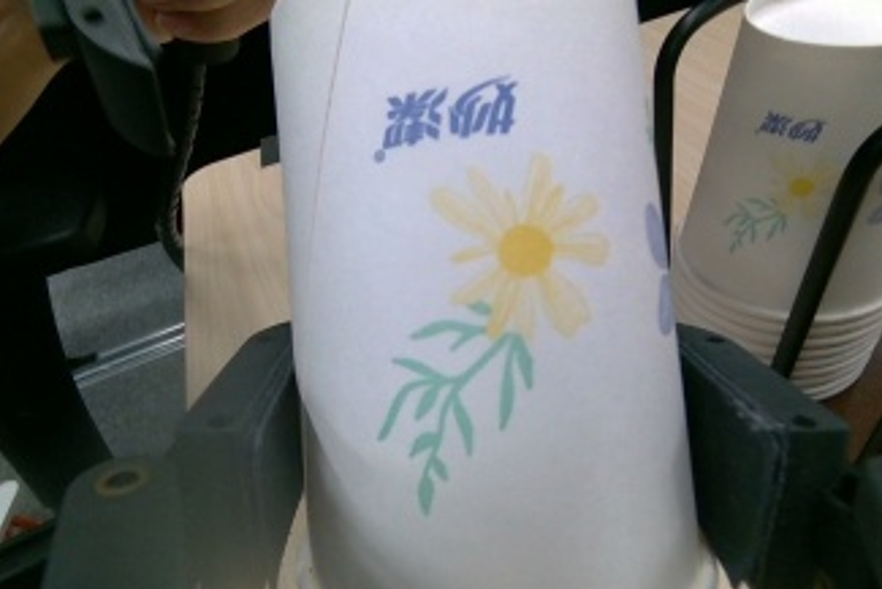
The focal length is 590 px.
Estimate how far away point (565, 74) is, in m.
0.06
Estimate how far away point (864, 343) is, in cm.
19.1
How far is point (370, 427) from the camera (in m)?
0.06
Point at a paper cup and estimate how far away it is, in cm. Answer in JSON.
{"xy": [503, 525], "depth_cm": 5.7}
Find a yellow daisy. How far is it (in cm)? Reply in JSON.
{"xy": [525, 229], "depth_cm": 5.7}
